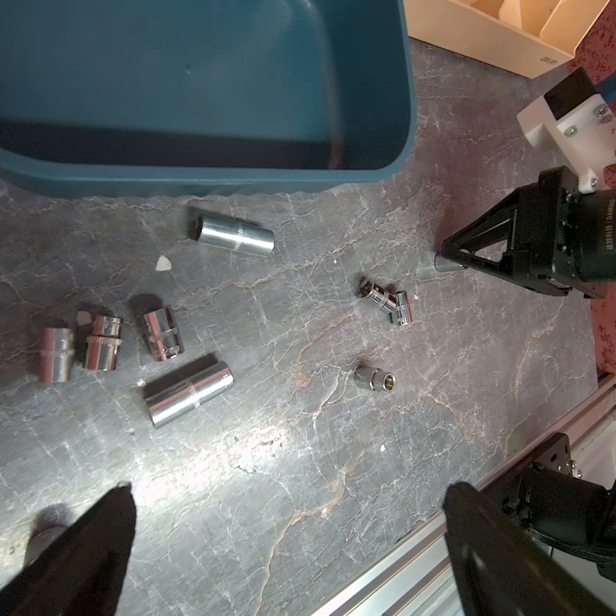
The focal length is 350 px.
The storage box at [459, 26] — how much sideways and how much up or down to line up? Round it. right 15 centimetres, up 16 centimetres
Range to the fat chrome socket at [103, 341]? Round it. ~17 centimetres
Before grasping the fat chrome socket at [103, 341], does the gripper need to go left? yep
